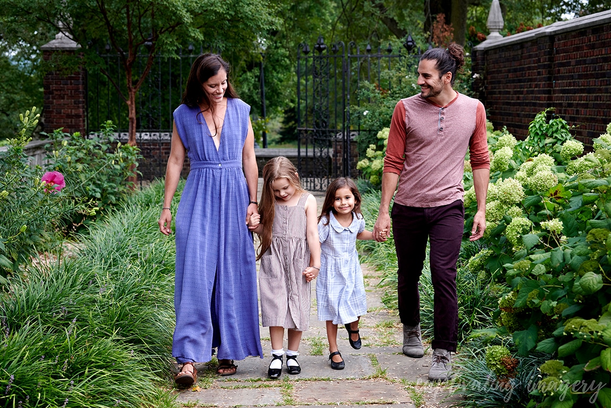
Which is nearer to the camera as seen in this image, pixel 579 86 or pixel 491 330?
pixel 491 330

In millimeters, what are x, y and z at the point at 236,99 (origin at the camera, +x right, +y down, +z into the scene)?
(-400, -605, 4121)

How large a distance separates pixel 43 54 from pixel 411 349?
30.8ft

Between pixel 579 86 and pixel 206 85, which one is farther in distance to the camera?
pixel 579 86

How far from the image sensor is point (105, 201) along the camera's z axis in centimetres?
808

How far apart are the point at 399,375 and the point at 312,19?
19.2 m

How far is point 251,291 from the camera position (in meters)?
4.05

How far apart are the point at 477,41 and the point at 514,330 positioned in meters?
10.5

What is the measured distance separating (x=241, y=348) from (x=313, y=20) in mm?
19426

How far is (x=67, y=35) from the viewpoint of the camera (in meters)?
11.9

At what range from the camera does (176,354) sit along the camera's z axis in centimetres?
388

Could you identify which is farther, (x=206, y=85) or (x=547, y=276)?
(x=206, y=85)

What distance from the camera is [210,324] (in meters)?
3.92

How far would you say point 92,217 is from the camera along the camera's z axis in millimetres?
8055

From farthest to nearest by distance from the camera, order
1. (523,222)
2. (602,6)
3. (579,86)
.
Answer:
1. (602,6)
2. (579,86)
3. (523,222)

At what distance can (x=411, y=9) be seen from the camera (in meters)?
19.2

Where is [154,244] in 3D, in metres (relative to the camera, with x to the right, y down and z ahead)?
(-1.30, 0.34, 6.13)

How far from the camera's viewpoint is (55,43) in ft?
37.6

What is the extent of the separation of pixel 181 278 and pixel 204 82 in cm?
108

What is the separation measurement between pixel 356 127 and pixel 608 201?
603 inches

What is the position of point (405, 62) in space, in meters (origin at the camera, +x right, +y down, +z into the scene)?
(1.64, -2.32, 11.69)

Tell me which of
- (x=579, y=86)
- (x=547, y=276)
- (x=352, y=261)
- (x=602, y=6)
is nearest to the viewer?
(x=547, y=276)

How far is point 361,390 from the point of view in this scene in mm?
3830
